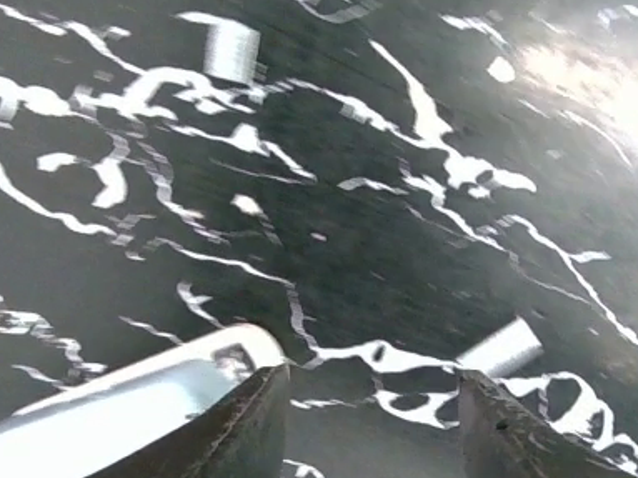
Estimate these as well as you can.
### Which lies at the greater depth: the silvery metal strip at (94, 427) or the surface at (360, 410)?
the surface at (360, 410)

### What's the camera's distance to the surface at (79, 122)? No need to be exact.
approx. 9 inches

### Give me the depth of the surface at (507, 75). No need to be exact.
approx. 8 inches

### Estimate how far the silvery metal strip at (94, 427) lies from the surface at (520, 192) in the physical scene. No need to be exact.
approx. 6 inches

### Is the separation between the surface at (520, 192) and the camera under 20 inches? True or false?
true

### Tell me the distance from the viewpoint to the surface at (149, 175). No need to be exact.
approx. 9 inches

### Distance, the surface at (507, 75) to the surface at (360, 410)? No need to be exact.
approx. 5 inches

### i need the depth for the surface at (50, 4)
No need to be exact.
approx. 9 inches

